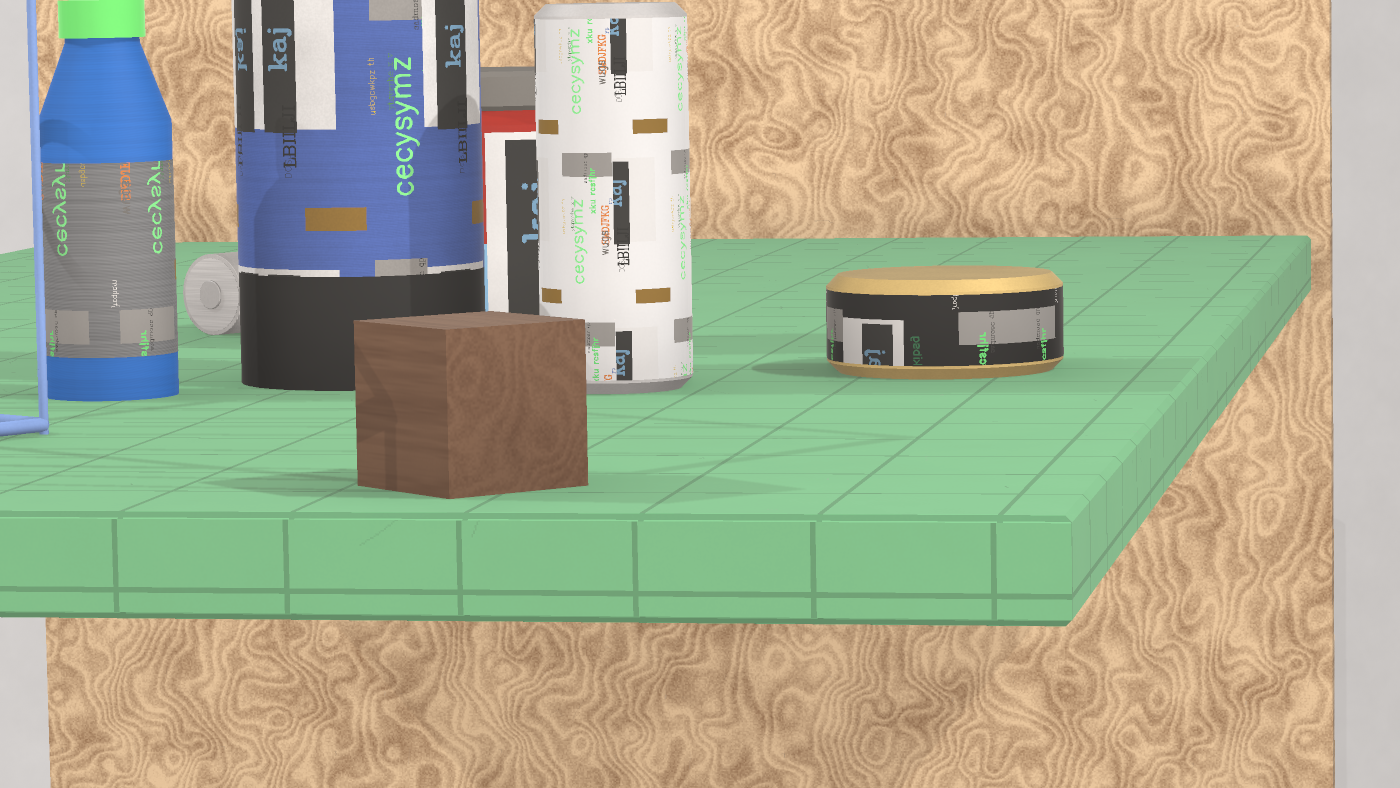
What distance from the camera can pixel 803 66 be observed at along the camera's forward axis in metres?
2.493

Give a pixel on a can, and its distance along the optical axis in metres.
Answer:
(944, 322), 1.664 metres

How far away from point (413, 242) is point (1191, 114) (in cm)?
87.4

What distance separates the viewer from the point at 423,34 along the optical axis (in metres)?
1.662

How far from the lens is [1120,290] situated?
2085mm

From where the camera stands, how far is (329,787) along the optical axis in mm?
2576

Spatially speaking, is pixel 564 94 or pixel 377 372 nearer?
pixel 377 372

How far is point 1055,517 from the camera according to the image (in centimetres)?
126.6

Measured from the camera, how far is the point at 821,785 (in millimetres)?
2527

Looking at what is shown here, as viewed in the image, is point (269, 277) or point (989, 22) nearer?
point (269, 277)

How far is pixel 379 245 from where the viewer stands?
1.661 meters

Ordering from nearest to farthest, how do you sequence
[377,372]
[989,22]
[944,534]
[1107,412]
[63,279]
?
[944,534] → [377,372] → [1107,412] → [63,279] → [989,22]

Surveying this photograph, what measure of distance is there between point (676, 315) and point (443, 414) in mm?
321

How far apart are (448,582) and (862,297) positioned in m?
0.409

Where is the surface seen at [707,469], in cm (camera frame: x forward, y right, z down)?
(139.2, 0.2, 2.2)

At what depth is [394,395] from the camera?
52.99 inches

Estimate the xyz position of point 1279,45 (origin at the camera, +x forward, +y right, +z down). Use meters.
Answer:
(2.447, 0.299, -0.180)

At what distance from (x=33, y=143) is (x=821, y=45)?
39.90 inches
